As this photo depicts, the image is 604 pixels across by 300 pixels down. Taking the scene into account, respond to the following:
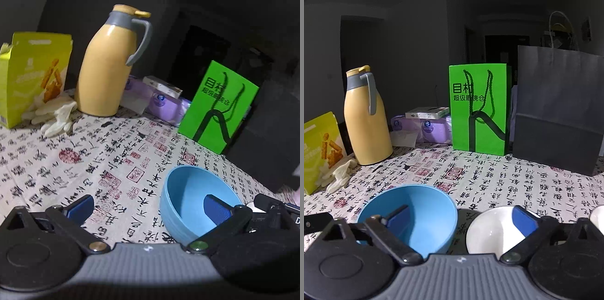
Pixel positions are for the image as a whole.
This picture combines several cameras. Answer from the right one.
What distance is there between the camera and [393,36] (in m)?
2.522

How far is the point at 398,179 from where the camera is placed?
0.433 meters

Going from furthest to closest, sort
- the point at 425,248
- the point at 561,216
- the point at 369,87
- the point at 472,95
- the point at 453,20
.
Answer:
the point at 453,20
the point at 472,95
the point at 369,87
the point at 561,216
the point at 425,248

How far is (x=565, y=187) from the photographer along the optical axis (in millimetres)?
346

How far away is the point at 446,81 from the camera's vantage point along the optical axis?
2677mm

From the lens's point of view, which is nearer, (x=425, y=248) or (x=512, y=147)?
(x=425, y=248)

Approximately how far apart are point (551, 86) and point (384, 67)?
3.220 meters

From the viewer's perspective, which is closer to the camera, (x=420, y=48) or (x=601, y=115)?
(x=601, y=115)

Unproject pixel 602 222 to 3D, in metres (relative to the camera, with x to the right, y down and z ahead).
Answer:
(0.257, 0.118, 0.193)

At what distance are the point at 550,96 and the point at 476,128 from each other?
24.0 centimetres

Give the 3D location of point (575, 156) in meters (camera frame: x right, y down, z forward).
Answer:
(0.327, 0.011, 0.381)

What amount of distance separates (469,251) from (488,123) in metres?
0.381

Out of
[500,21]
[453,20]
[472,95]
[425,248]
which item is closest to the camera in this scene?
[425,248]

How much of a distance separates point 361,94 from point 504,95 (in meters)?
0.413

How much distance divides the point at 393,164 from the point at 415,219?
0.263 metres

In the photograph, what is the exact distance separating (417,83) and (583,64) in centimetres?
286.9

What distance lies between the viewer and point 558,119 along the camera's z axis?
38.3cm

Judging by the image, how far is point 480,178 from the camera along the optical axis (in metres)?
0.412

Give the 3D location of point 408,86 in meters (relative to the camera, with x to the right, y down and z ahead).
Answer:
(-0.819, -1.164, 2.878)

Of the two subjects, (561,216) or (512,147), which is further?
(512,147)

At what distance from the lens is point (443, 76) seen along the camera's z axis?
2.656 metres

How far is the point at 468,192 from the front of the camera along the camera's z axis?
1.207 feet

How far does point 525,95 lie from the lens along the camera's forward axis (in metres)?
0.416
